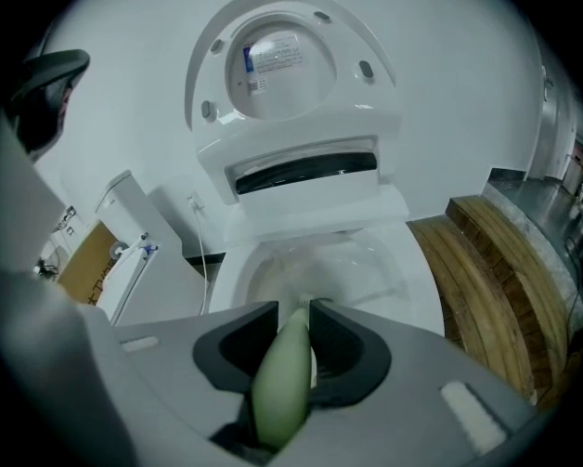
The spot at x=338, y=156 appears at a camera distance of 24 cm.
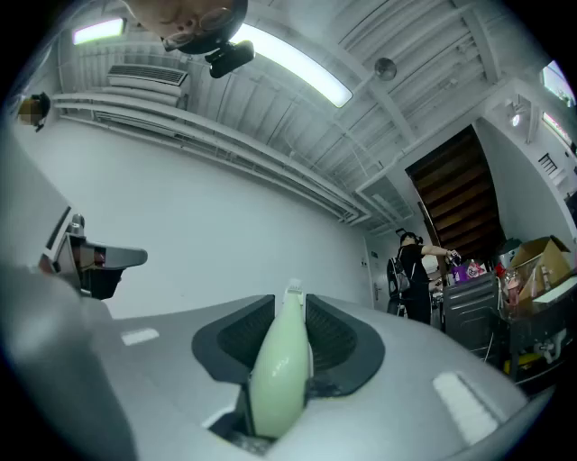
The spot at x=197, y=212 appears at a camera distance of 115 cm.
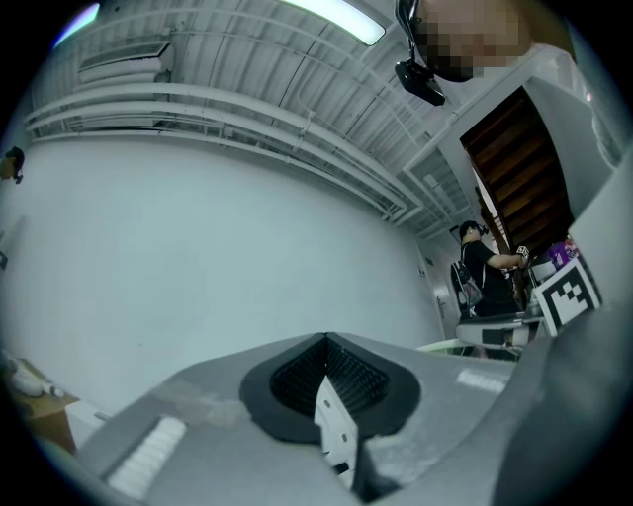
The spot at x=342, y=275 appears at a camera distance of 105 cm.
